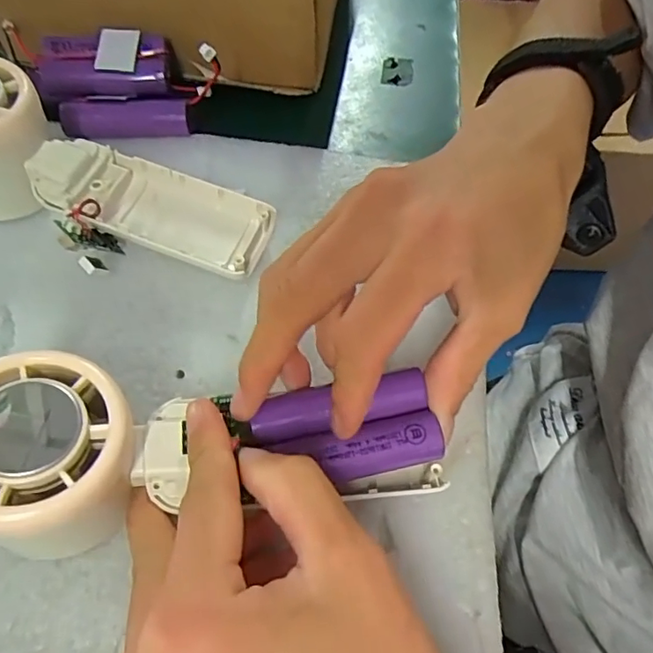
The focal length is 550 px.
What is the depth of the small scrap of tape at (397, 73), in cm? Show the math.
Edges: (381, 71), (413, 71)
Actual size ≈ 2.1 cm
Apparent size = 413 - 381 = 32 px
Depth = focal length * actual size / apparent size = 550 * 2.1 / 32 = 36.1 cm
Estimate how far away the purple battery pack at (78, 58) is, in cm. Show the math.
Edges: (36, 69), (175, 63)
Actual size ≈ 7.7 cm
Apparent size = sqrt((175 - 36)^2 + (69 - 63)^2) = 139 px
Depth = focal length * actual size / apparent size = 550 * 7.7 / 139 = 30.5 cm
